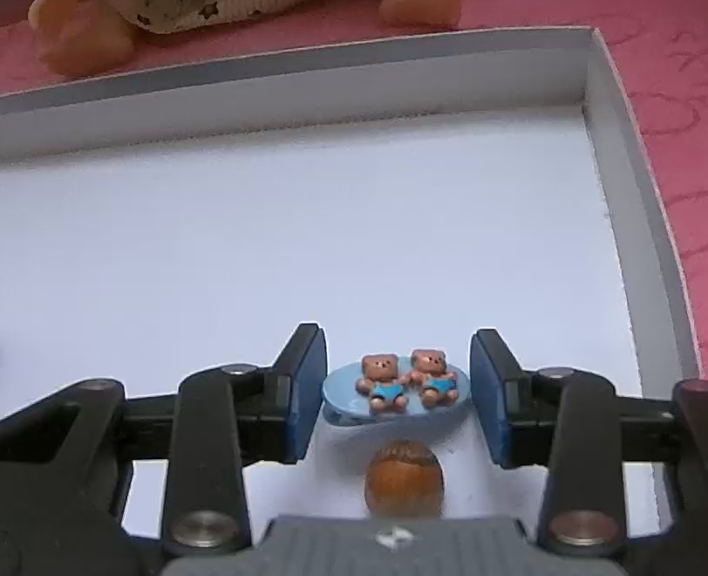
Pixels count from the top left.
**How much more depth does the spot at column 64, row 349 have than the spot at column 498, row 378 in millimetres? A rough figure will do. Number only.**
104

**Tell me how far it is between the spot at column 527, row 168 and the spot at column 538, row 206. Report lengths in millimetres. A rough figure will do. Number only.**
16

**what is distance of the spot at column 527, row 168 to the camera
Report lengths in millimetres. A rough figure will do. Number only.**
212

**How far is the spot at column 398, row 95 from where the picture was taken in millimetres? A rough figure will do. Number only.**
227

**What depth would a depth sensor at the camera report for the spot at column 538, row 206 in millimetres? A rough figure will do. Number only.**
203

**What depth does the camera see the spot at column 641, row 37 at in millimetres? A rough figure will do. Number only.**
238

